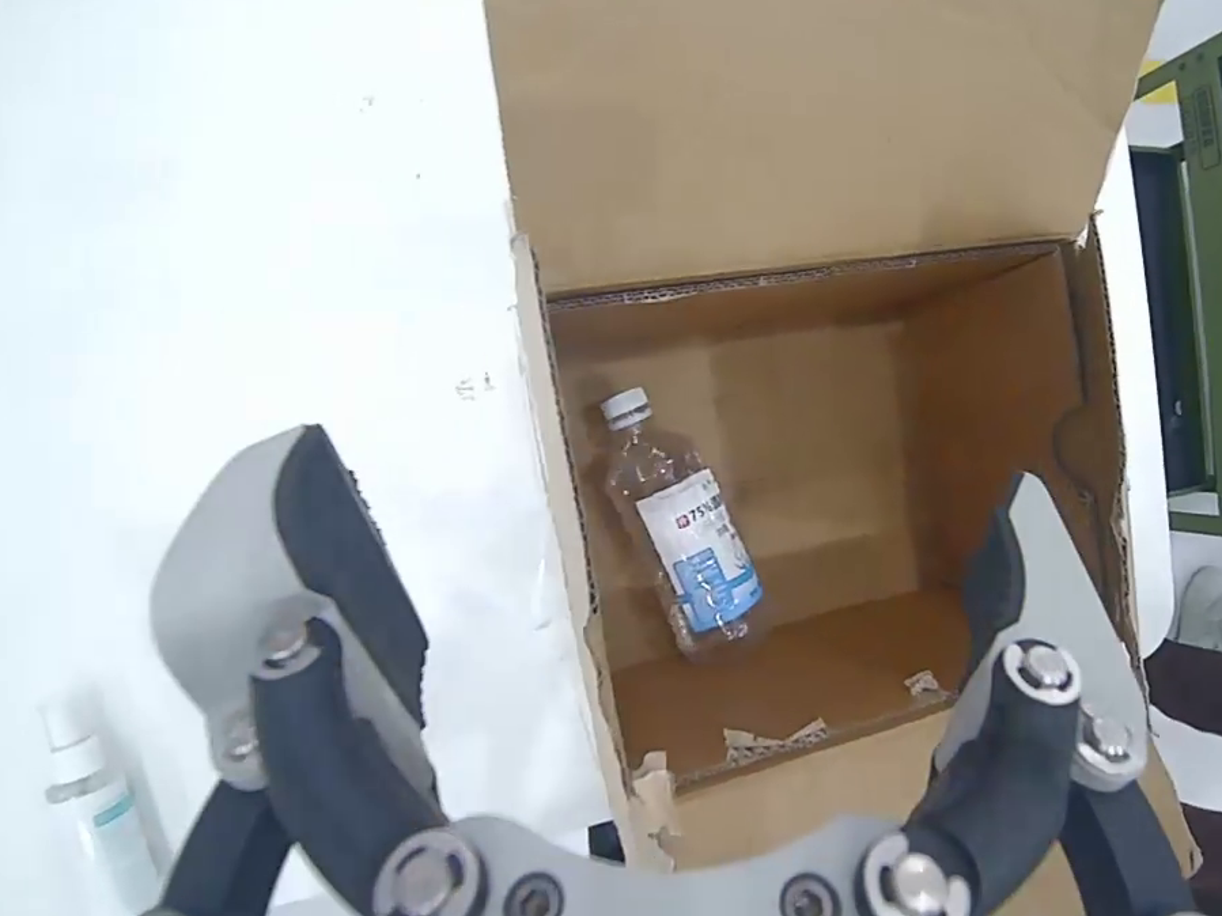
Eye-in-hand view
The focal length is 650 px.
What's the biggest dimension of the bottle seen at column 669, row 503 (inches)? A rough figure will do. Leave out the unit. -> 7
For my lab report, what is the width of the bottle seen at column 669, row 503 (inches)? A rough figure will do. Leave out the unit. -> 2
Could you figure out which of the cardboard box and the bottle seen at column 669, row 503 is farther away? -> bottle
